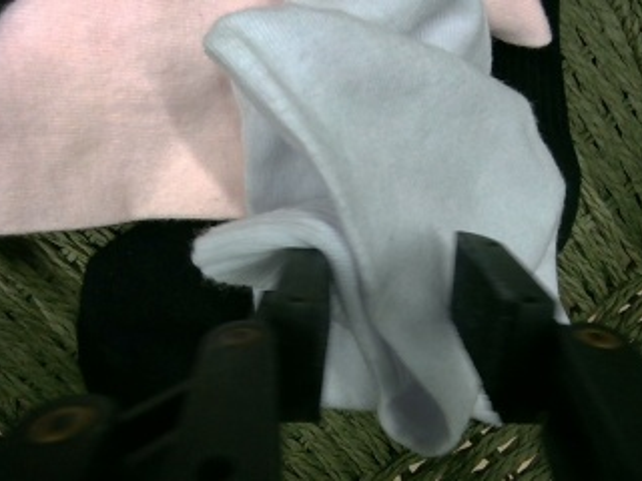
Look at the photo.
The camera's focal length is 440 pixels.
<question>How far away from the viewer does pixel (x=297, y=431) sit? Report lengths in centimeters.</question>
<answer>The camera is 16.5 centimeters from pixel (x=297, y=431).</answer>
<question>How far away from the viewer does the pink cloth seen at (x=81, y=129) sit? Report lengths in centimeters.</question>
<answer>The camera is 11.0 centimeters from the pink cloth seen at (x=81, y=129).</answer>
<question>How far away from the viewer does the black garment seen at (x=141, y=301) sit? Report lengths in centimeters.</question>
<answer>The camera is 14.2 centimeters from the black garment seen at (x=141, y=301).</answer>
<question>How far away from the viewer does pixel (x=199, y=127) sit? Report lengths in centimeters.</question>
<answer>The camera is 12.2 centimeters from pixel (x=199, y=127).</answer>
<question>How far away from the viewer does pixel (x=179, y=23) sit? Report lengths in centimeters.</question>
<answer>The camera is 10.4 centimeters from pixel (x=179, y=23).</answer>
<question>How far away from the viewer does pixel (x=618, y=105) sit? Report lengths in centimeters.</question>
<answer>The camera is 15.4 centimeters from pixel (x=618, y=105).</answer>
